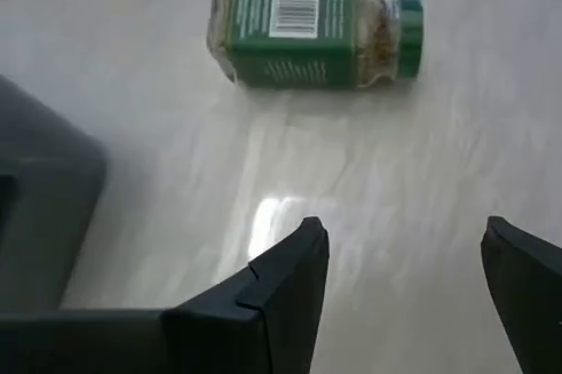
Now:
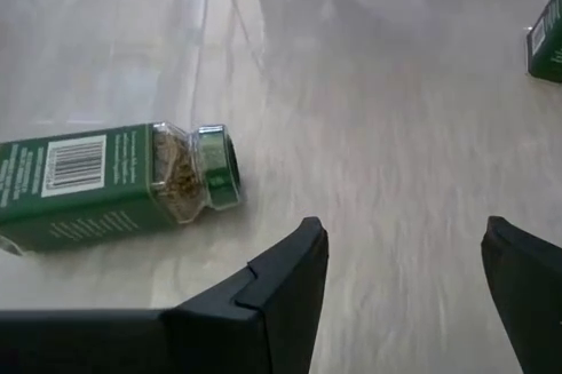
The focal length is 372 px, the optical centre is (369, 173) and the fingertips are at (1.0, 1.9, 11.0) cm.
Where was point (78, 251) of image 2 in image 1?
[270, 90]
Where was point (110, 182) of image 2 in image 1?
[322, 34]
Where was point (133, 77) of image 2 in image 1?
out of view
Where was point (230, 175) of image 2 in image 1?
[420, 51]
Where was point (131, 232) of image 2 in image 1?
[317, 85]
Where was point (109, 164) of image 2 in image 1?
[321, 17]
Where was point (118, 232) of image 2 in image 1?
[309, 82]
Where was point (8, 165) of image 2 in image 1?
[243, 1]
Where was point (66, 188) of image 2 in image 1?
[288, 32]
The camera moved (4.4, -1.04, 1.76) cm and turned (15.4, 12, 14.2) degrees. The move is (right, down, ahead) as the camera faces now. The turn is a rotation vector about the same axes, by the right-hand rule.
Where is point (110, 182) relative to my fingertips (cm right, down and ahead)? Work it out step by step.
Match in image 1: (322, 34)
Lens distortion: small
With the camera's turn undone = (322, 34) rotated by (-15.4, -12, -14.2) degrees = (224, 160)
Disparity in x = 224 - 110 = 114 px
Pixels from centre = 224 - 369 = -145 px
Depth = (focal length * move right - pixels from centre * move ahead) / disparity = (372 * 4.4 - (-145) * 1.76) / 114 = (1636.8 - (-255.2)) / 114 = 1892 / 114 = 16.6 cm
Right of the camera: about -11.7 cm
Down from the camera: about 0.4 cm
Offset = (right, down, depth) - fingertips = (-11.7, 0.4, 16.6) - (1.0, 1.9, 11.0) = (-12.7, -1.5, 5.6) cm
Between the fingers? no
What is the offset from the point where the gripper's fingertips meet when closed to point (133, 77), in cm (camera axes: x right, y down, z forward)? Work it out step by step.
Match in image 1: out of view, so can't triangulate
Estimated depth: about 24.5 cm
Right of the camera: about -15.8 cm
Down from the camera: about -6.4 cm
Offset = (right, down, depth) - fingertips = (-15.8, -6.4, 24.5) - (1.0, 1.9, 11.0) = (-16.8, -8.3, 13.5) cm
Between the fingers? no
